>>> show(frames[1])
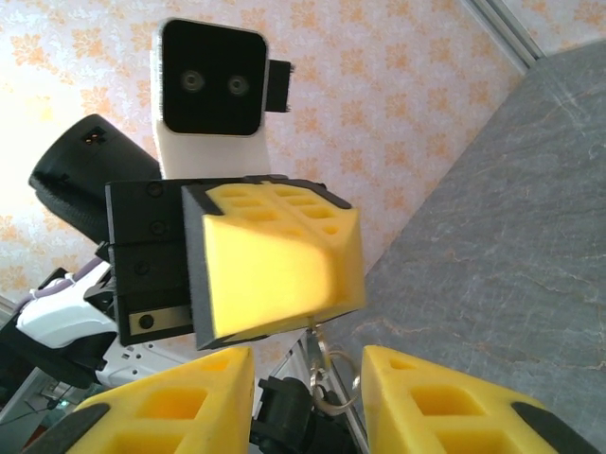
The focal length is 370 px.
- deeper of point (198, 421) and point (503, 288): Point (503, 288).
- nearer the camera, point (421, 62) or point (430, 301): Point (430, 301).
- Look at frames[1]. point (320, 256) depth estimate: 85 millimetres.
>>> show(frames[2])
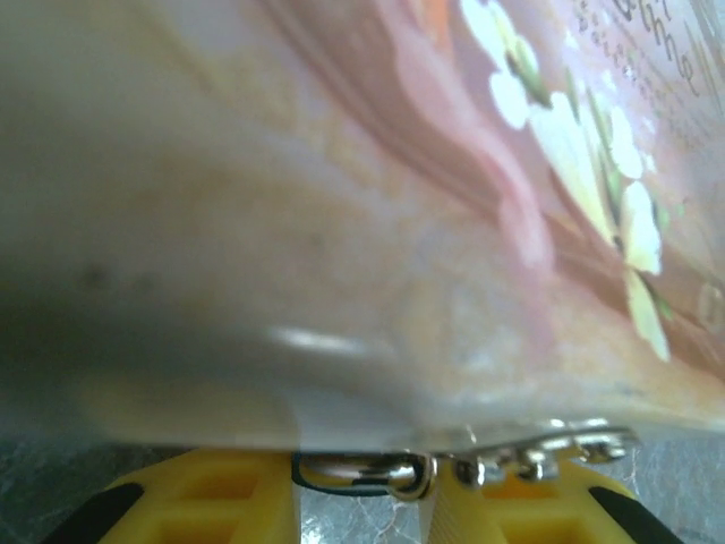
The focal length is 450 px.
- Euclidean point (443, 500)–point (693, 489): 294 millimetres.
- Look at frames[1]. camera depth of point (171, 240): 146 millimetres.
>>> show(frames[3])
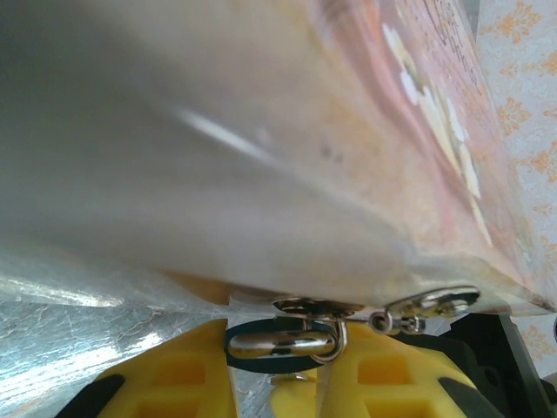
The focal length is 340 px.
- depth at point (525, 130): 522 millimetres.
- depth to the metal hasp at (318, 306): 72 millimetres.
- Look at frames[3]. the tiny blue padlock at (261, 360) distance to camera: 74 millimetres.
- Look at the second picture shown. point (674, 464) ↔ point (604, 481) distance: 260 millimetres.
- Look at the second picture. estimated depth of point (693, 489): 269 millimetres.
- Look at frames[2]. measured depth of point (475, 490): 65 millimetres.
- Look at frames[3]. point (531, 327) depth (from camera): 527 millimetres.
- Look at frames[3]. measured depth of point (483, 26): 554 millimetres.
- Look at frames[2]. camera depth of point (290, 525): 72 millimetres.
